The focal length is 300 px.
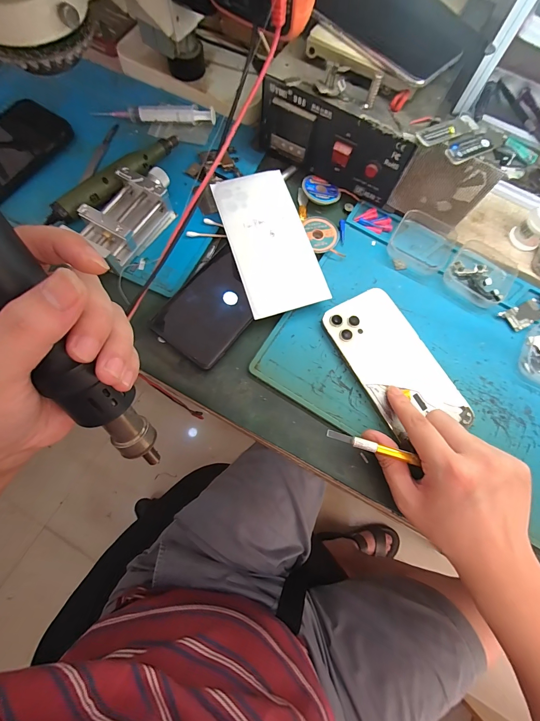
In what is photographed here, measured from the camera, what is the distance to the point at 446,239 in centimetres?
33.8

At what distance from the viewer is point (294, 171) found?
361 mm

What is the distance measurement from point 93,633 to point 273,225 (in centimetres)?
49.3

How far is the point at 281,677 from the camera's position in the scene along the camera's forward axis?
306 millimetres

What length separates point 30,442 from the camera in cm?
17.3

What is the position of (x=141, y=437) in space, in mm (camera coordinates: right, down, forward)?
(-90, 54, 211)

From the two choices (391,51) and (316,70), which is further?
(391,51)

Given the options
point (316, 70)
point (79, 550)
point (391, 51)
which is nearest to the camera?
point (316, 70)

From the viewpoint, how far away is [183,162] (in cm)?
35.4

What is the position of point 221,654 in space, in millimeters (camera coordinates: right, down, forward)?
(-47, 288, 298)

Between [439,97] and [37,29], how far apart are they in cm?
33.6

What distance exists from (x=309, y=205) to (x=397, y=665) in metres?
0.608

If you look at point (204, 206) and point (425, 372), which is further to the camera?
point (204, 206)

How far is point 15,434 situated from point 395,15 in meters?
0.507

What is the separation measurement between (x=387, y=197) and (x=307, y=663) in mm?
535

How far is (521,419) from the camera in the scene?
0.963ft

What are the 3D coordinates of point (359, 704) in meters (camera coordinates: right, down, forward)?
(0.117, 0.446, 0.394)

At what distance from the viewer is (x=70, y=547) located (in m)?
0.894

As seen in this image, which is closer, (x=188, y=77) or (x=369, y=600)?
(x=188, y=77)

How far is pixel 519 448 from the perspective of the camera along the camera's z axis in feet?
0.931

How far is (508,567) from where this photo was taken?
20.9cm

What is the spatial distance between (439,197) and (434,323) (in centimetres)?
13.3

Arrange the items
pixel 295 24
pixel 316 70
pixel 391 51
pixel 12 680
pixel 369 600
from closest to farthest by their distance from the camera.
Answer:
pixel 12 680
pixel 295 24
pixel 316 70
pixel 391 51
pixel 369 600
